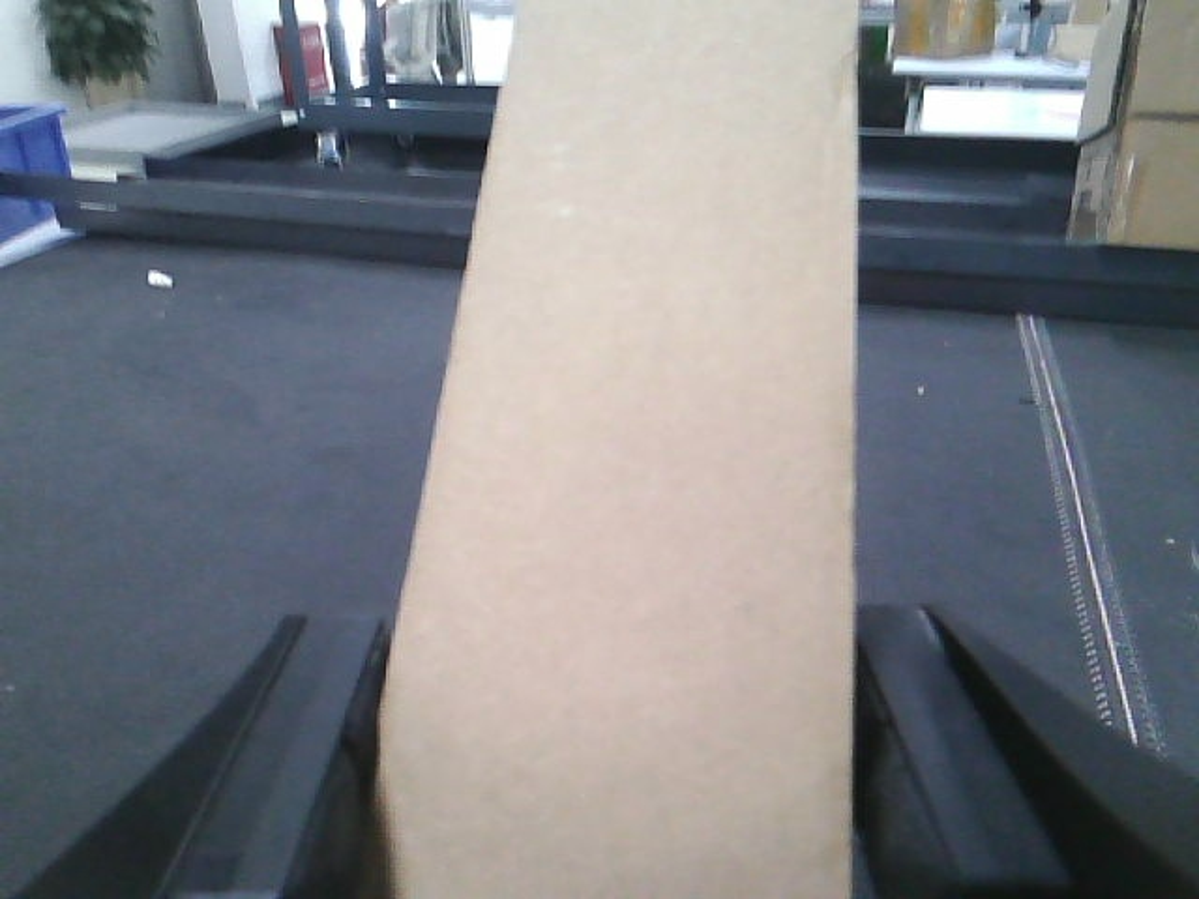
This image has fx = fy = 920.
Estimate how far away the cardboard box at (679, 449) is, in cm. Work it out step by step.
True size: about 4.2 cm
Edges: (432, 448), (853, 450)
Apparent size = sqrt((853 - 432)^2 + (450 - 448)^2) = 421 px
Distance from the camera = focal length * true size / apparent size = 920 * 4.2 / 421 = 9.2 cm
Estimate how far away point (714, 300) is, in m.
0.09
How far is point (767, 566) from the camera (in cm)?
8.7
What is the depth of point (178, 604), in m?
0.61
